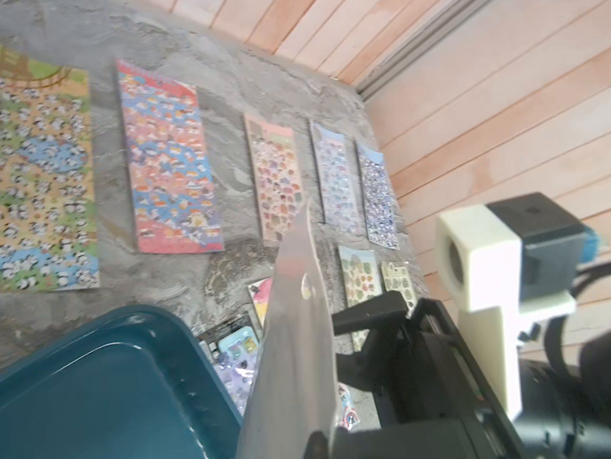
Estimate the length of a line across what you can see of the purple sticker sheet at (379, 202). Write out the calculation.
True size ≈ 20.7 cm
Edges: (374, 150), (384, 246)
Apparent size = √((384 - 374)² + (246 - 150)²) = 97 px
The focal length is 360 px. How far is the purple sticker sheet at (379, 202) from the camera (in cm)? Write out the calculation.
Depth = focal length × true size / apparent size = 360 × 20.7 / 97 = 76.8 cm
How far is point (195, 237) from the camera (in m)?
0.408
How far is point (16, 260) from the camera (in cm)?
29.1
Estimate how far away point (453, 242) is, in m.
0.149
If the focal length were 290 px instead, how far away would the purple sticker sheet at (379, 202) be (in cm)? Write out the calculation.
Depth = focal length × true size / apparent size = 290 × 20.7 / 97 = 61.9 cm
